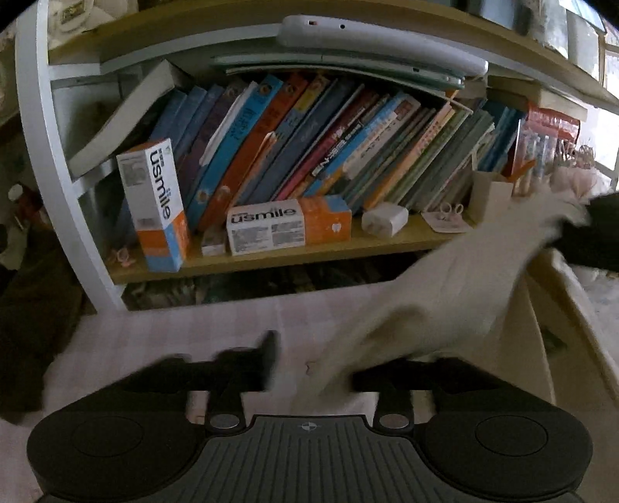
**Pixel <393, 36> is it farther from camera than pixel <398, 132>?
1: Yes 2: No**
2

**Distance of pixel <359, 94> from the lens?
1: 293 millimeters 2: 572 millimeters 3: 1118 millimeters 4: 2183 millimeters**
1

**Give me the depth of pixel <390, 139>.
1: 348 millimeters 2: 1488 millimeters 3: 3076 millimeters 4: 720 millimeters**
1

**Say the depth of pixel <349, 221>.
1: 334 millimeters 2: 170 millimeters 3: 656 millimeters 4: 1288 millimeters**
1

**How far away from the viewer does pixel <129, 303> sit?
1: 220 millimeters 2: 146 millimeters 3: 97 millimeters 4: 330 millimeters**
4

**Estimate the true distance between pixel <398, 132> and pixel <349, 221>.
1: 144 millimeters 2: 228 millimeters**
1

